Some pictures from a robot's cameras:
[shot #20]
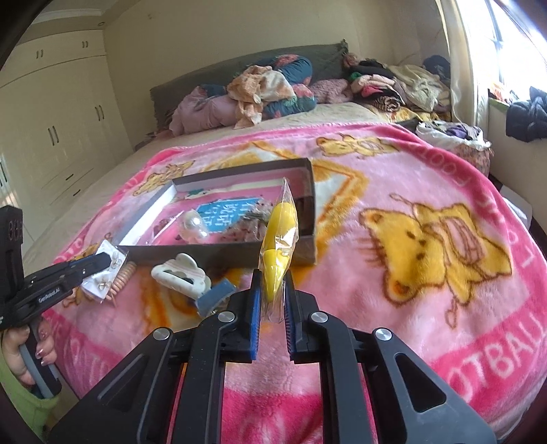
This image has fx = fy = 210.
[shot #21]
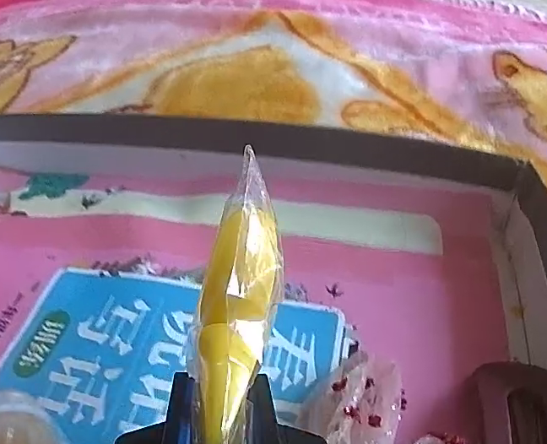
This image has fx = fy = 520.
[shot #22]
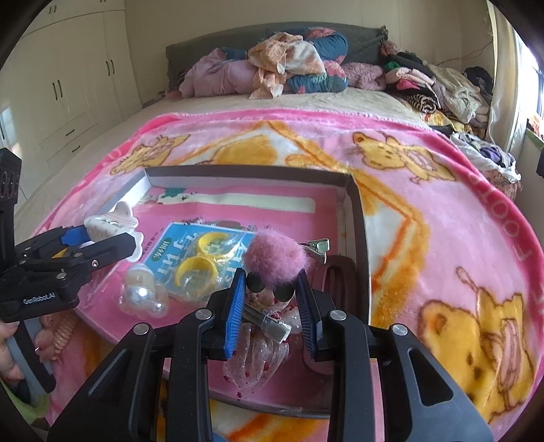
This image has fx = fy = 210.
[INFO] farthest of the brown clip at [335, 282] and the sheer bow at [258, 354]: The brown clip.
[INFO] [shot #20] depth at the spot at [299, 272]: 22 cm.
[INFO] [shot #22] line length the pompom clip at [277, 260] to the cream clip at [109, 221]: 15 cm.
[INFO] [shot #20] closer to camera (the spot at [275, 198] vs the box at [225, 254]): The box at [225, 254].
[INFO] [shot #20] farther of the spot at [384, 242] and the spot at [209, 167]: The spot at [209, 167].
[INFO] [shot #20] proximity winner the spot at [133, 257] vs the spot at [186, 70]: The spot at [133, 257].
